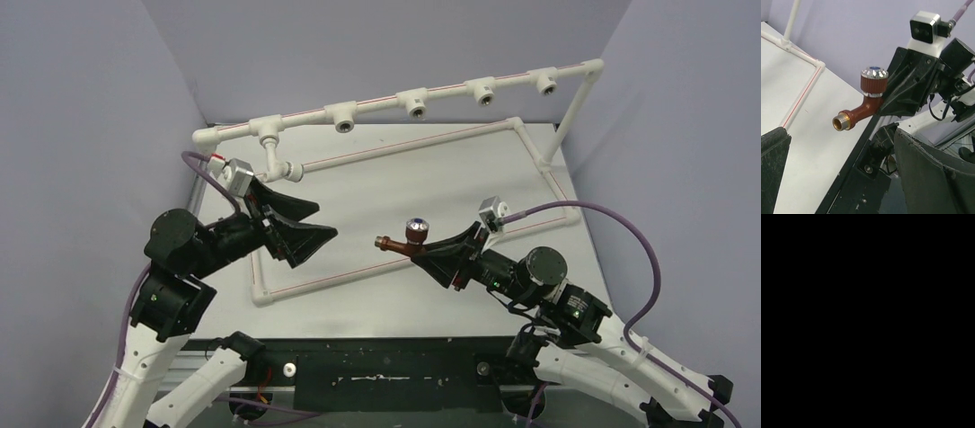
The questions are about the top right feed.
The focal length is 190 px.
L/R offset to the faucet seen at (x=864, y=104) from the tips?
right: 0.029 metres

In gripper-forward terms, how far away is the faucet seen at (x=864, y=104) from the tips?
approximately 0.096 metres

